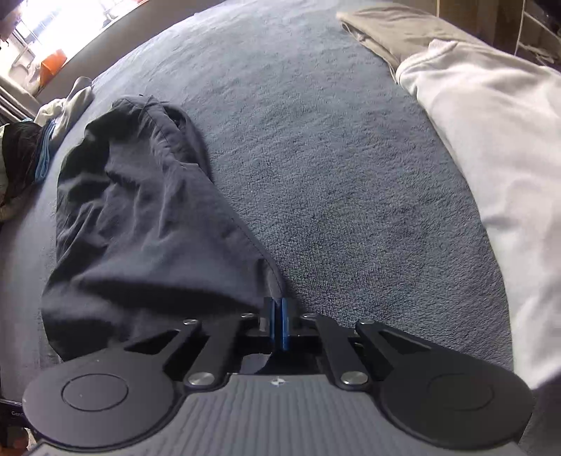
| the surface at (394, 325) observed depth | 16cm |
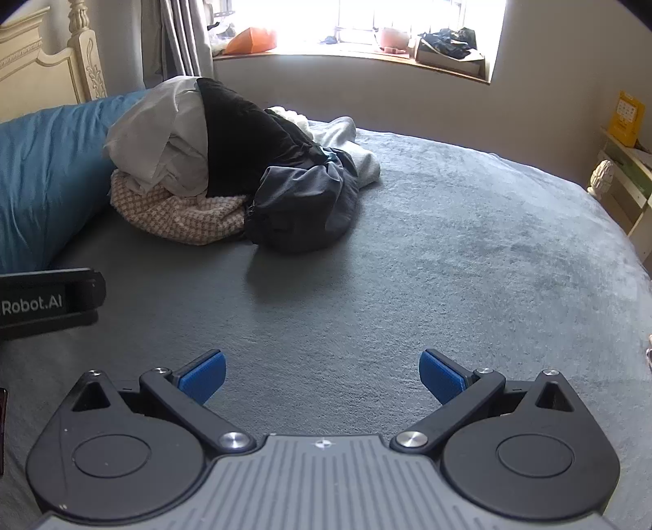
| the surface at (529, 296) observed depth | 40cm |
